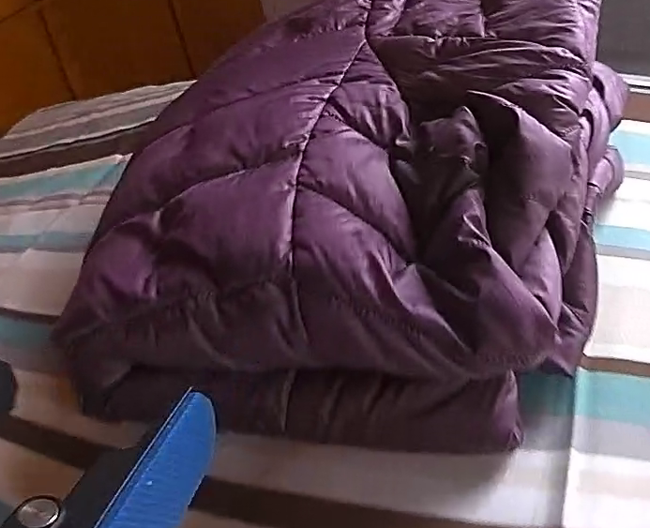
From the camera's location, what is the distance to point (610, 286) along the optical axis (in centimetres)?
25.4

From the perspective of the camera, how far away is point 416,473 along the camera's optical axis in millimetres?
211

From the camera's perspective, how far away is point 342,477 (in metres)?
0.218

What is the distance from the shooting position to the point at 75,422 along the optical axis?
27.7cm

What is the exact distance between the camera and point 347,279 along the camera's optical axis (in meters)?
0.183

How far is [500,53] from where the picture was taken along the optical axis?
0.746ft

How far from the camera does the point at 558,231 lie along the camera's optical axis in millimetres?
198

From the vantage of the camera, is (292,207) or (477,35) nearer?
(292,207)

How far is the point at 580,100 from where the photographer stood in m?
0.209

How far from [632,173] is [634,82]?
14.5 centimetres

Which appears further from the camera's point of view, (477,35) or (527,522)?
(477,35)

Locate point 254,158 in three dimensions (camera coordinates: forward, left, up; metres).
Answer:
(0.229, 0.029, 0.042)

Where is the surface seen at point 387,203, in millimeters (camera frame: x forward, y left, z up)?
(200, -22, 21)

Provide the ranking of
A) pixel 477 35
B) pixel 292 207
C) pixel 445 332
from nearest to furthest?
pixel 445 332
pixel 292 207
pixel 477 35

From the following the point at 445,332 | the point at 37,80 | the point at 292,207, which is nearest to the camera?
the point at 445,332

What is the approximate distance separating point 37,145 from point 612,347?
0.747m

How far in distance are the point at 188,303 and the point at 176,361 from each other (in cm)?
3.1

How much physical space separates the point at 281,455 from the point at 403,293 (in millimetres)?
98

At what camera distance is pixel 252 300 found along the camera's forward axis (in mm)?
199

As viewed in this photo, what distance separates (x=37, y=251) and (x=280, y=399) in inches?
12.84

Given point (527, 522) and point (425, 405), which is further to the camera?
point (425, 405)

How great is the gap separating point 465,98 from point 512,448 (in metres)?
0.137

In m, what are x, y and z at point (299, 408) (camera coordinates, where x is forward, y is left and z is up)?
(0.225, 0.011, -0.057)
